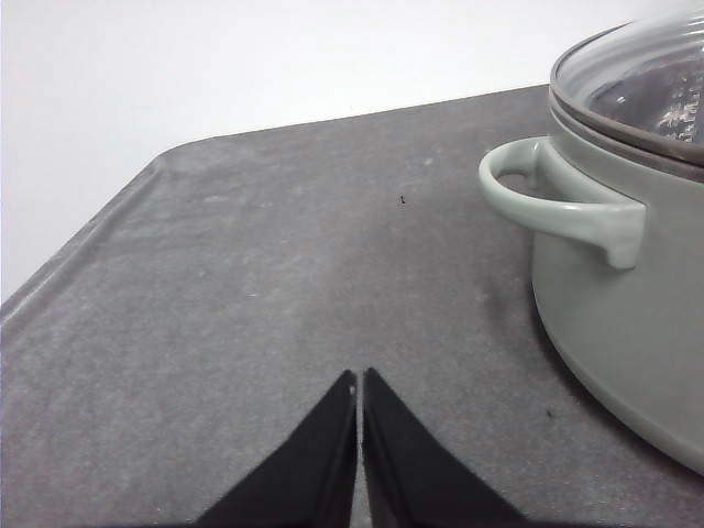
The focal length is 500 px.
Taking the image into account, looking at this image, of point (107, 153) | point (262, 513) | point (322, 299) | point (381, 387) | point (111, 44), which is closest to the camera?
point (262, 513)

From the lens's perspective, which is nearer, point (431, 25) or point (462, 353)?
point (462, 353)

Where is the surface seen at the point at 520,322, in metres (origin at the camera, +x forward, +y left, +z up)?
(0.310, -0.096, -0.037)

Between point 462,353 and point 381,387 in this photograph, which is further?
point 462,353

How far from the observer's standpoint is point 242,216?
1.678ft

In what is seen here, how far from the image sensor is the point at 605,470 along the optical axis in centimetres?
22.2

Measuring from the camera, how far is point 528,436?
0.243m

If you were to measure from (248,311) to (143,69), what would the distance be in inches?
19.90

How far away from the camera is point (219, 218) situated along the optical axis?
51.6 cm

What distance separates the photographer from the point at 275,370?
1.026 feet

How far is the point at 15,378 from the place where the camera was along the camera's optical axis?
0.350 meters

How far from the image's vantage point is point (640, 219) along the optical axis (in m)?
0.162

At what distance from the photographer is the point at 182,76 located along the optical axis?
0.705 metres

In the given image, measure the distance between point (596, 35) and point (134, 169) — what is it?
704 mm

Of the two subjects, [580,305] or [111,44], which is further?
[111,44]

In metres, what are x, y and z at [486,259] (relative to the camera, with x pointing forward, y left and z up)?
(0.373, -0.090, 0.003)

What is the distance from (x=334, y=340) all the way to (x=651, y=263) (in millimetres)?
204

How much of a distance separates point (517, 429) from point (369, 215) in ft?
0.862

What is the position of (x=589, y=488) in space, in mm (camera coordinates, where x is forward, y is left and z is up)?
(217, -96, -97)

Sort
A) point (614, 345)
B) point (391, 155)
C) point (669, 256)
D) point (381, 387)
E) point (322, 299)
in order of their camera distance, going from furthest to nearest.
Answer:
point (391, 155) > point (322, 299) > point (614, 345) > point (669, 256) > point (381, 387)

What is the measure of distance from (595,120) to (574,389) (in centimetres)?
14.6

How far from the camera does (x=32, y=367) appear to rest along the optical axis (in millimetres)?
356

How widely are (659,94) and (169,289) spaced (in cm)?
37.1
